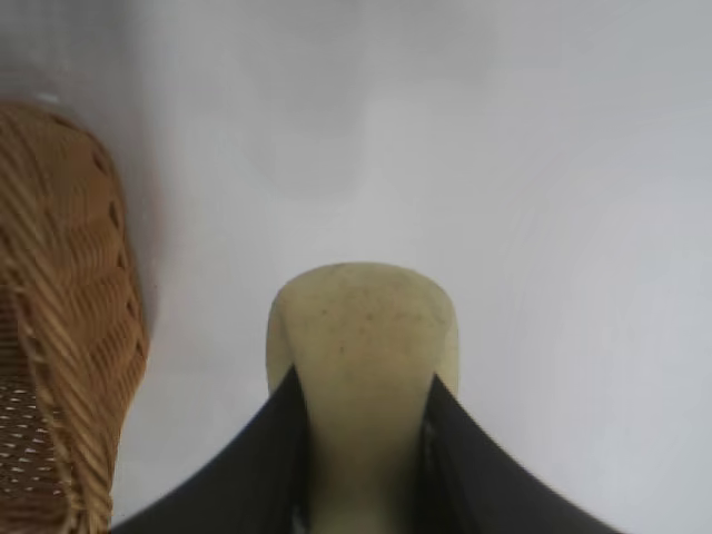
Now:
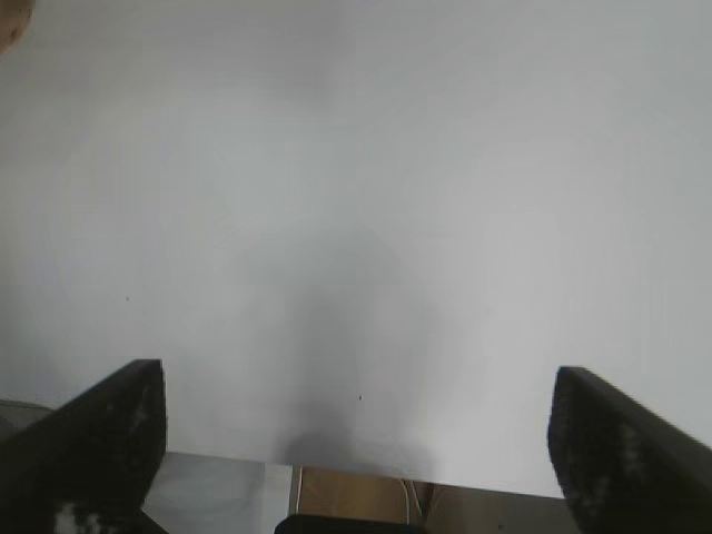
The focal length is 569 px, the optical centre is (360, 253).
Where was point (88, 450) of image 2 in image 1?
on the gripper
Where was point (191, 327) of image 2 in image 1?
out of view
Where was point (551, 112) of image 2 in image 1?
out of view
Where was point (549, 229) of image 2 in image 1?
out of view
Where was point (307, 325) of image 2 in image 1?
out of view
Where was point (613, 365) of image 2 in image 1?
out of view
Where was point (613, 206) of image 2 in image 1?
out of view
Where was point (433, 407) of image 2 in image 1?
out of view
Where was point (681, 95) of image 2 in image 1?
out of view
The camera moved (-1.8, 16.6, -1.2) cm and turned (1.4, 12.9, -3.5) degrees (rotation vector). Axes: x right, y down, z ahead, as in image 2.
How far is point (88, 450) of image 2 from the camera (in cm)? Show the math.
Same point in image 1: it moves with the camera, so can't triangulate
Estimated depth ≈ 8.9 cm
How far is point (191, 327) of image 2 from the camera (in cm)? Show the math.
Same point in image 1: out of view, so can't triangulate
Estimated depth ≈ 30.5 cm
